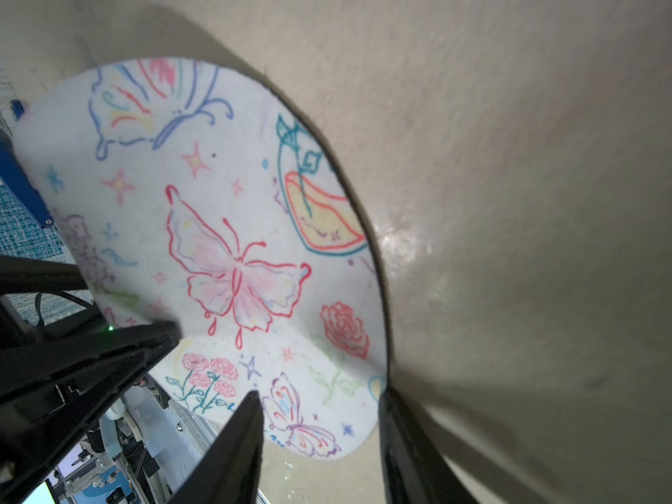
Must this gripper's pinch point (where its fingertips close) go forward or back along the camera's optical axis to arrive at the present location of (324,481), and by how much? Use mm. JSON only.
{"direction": "forward", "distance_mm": 58}

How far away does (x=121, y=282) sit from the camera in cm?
13.3

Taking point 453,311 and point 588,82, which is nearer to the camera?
point 588,82

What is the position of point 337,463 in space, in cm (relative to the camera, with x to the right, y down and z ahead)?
(0.0, 9.6, 13.8)

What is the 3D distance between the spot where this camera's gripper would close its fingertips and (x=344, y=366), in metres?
0.015

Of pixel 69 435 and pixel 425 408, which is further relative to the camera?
pixel 69 435

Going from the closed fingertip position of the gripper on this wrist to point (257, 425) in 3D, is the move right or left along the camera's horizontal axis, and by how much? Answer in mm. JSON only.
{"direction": "left", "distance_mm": 20}

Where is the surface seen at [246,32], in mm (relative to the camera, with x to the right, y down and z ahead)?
(-25, -56, 75)

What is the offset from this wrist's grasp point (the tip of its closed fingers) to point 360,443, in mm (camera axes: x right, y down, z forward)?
(14, 23, 21)

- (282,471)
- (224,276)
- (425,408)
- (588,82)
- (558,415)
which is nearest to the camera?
(588,82)

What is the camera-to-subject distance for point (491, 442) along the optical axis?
0.265 ft

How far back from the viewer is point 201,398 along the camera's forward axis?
6.52 inches

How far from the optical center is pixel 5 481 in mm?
103

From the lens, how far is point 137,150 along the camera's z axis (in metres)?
0.099

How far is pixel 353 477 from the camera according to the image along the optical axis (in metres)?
0.133

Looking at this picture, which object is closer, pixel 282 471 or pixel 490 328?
pixel 490 328

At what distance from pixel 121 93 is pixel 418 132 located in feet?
0.325

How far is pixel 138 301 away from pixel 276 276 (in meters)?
0.089

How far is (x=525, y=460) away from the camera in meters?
0.076

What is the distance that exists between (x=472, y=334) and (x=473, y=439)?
0.033 metres

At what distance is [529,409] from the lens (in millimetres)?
71

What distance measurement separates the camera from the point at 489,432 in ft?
0.262

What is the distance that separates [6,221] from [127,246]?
578 mm

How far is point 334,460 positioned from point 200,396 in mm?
86

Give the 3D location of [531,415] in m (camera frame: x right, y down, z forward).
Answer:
(0.047, 0.037, 0.071)

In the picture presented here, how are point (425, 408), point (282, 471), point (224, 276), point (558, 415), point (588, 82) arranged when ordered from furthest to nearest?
1. point (282, 471)
2. point (224, 276)
3. point (425, 408)
4. point (558, 415)
5. point (588, 82)

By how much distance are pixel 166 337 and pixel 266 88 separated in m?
0.120
